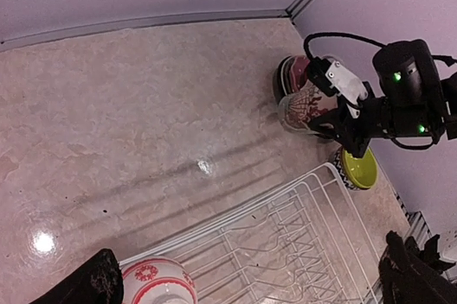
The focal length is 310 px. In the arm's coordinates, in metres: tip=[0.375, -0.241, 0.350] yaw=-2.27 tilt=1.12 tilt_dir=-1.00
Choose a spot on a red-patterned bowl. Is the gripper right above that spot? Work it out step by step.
Red-patterned bowl: pixel (159, 297)
Where the gripper would land: (113, 278)
Offset right in the image ≈ 0.040 m
Offset up in the image ≈ -0.016 m
Image right, in the arm's axes = (cos(yaw), sin(yaw)) = (cos(-2.27), sin(-2.27)) = (-0.644, -0.765)
Image up, in the arm's axes = (-sin(yaw), cos(yaw)) = (0.765, -0.644)
Move = offset right * image right + offset up * image up = 0.040 * (-0.644, -0.765) + (-0.016) * (0.765, -0.644) = (-0.038, -0.020) m
Goal = tip + move = (0.375, -0.241) + (-0.038, -0.020) = (0.337, -0.261) m
Distance to move = sqrt((-0.038)^2 + (-0.020)^2) = 0.043 m
Lined up (within 0.02 m)? 0.043 >= 0.02, so no
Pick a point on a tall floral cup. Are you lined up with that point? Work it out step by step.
Tall floral cup: pixel (304, 112)
Where the gripper would land: (113, 278)
Offset right in the image ≈ 0.250 m
Offset up in the image ≈ 0.276 m
Image right, in the arm's axes = (cos(yaw), sin(yaw)) = (cos(-2.27), sin(-2.27)) = (-0.644, -0.765)
Image up, in the arm's axes = (-sin(yaw), cos(yaw)) = (0.765, -0.644)
Move = offset right * image right + offset up * image up = 0.250 * (-0.644, -0.765) + 0.276 * (0.765, -0.644) = (0.050, -0.369) m
Goal = tip + move = (0.375, -0.241) + (0.050, -0.369) = (0.425, -0.610) m
Distance to move = sqrt(0.050^2 + (-0.369)^2) = 0.372 m
Lined up (within 0.02 m)? 0.372 >= 0.02, so no
